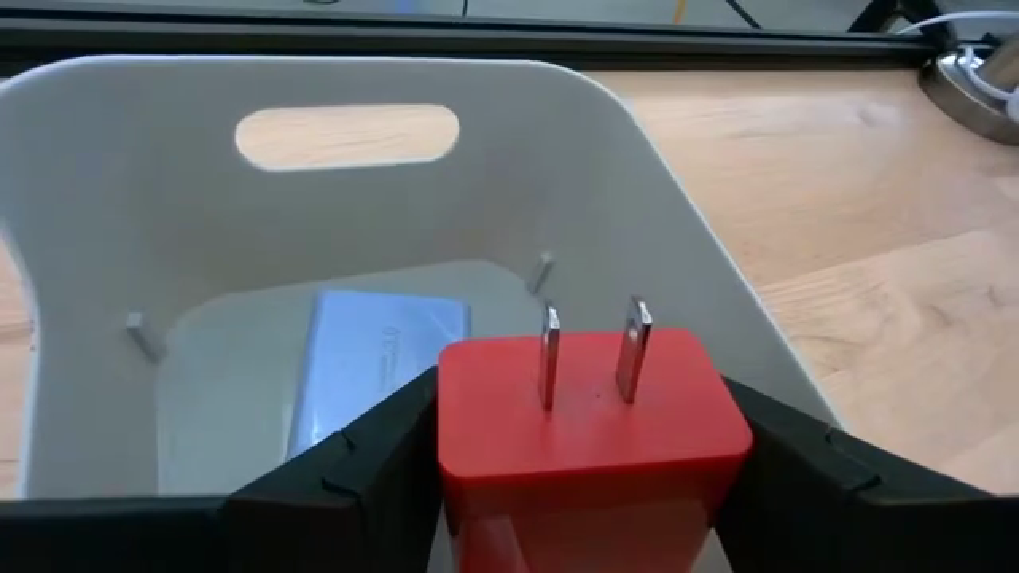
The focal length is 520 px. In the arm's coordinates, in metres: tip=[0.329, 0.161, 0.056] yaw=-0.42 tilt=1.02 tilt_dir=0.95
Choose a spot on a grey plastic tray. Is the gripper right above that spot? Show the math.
Grey plastic tray: pixel (144, 190)
Where the gripper would land: (561, 381)
Gap right in the image ≈ -0.098 m
Gap up in the image ≈ 0.042 m
Image right, in the arm's axes = (cos(yaw), sin(yaw)) = (cos(-0.42), sin(-0.42)) = (0.913, -0.408)
Image up, in the arm's axes = (-sin(yaw), cos(yaw)) = (0.408, 0.913)
Move = gap right × image right + gap up × image up = -0.098 × (0.913, -0.408) + 0.042 × (0.408, 0.913) = (-0.072, 0.078) m
Target = tip + move = (0.329, 0.161) + (-0.072, 0.078) = (0.257, 0.239) m
Distance to move = √((-0.072)² + 0.078²) = 0.106 m
Lined up (within 0.02 m)? 0.106 ≥ 0.02, so no
